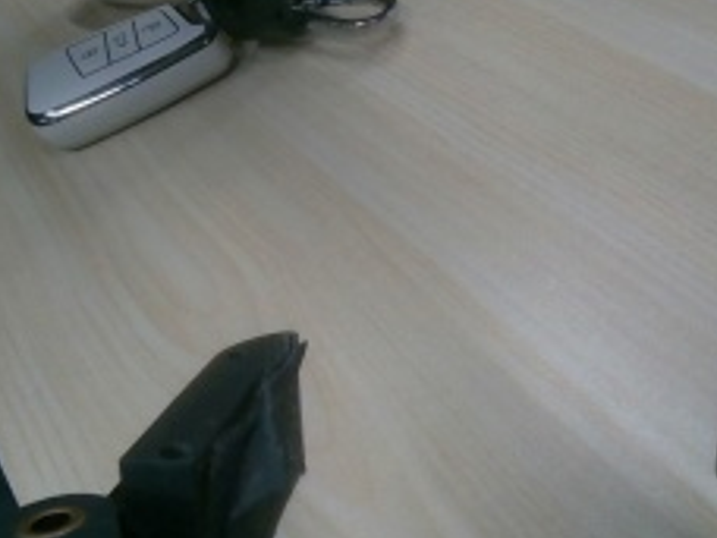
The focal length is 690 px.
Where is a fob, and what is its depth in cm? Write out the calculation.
Location: (114, 77)
Edges: (28, 117), (219, 29)
Size in the image = √((219 − 28)² + (117 − 29)²) = 210 px
Physical size ≈ 6.6 cm
Distance = focal length × physical size / size in the image = 690 × 6.6 / 210 = 21.7 cm
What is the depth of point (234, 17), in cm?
20.9
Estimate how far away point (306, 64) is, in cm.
21.7
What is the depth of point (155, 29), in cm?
21.6
